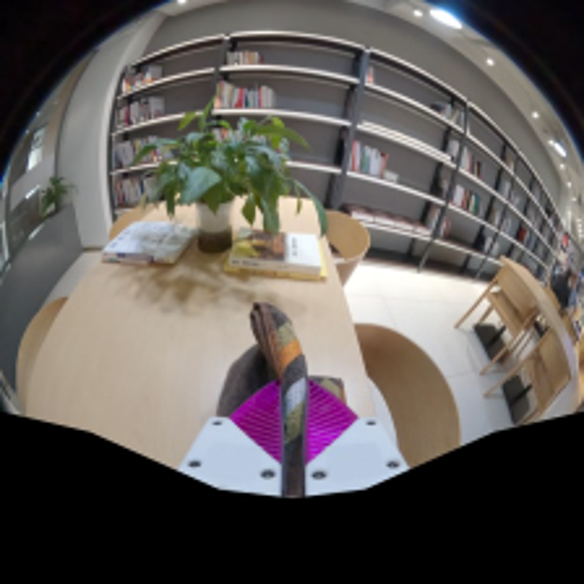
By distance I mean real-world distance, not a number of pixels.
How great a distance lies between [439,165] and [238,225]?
7.367 feet

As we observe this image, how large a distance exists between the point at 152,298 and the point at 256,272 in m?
0.235

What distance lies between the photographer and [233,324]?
387 mm

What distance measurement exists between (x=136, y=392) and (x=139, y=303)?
0.198m

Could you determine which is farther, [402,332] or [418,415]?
[402,332]

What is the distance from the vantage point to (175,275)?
0.467 meters

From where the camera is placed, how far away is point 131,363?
0.930ft

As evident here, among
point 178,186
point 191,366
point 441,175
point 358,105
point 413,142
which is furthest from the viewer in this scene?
point 441,175

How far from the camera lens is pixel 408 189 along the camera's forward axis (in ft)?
5.499

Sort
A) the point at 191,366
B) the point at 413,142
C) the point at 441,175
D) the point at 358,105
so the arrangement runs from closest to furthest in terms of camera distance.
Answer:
the point at 191,366, the point at 358,105, the point at 413,142, the point at 441,175

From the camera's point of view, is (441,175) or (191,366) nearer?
(191,366)

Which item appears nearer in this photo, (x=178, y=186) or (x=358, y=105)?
(x=178, y=186)

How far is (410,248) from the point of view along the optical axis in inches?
93.72

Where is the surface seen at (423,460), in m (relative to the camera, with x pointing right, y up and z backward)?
(0.249, -0.320, -0.279)

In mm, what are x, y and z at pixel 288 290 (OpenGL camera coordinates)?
(-9, 1, -480)

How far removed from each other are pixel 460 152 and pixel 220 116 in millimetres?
2162

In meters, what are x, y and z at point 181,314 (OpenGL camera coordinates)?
(-0.206, -0.042, -0.385)

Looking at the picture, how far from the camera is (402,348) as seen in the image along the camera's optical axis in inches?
17.45

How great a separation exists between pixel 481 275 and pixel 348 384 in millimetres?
3503

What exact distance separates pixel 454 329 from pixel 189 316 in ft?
6.500

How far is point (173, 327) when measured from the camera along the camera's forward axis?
35.9cm

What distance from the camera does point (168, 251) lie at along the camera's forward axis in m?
0.485

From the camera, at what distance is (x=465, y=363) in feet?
4.171
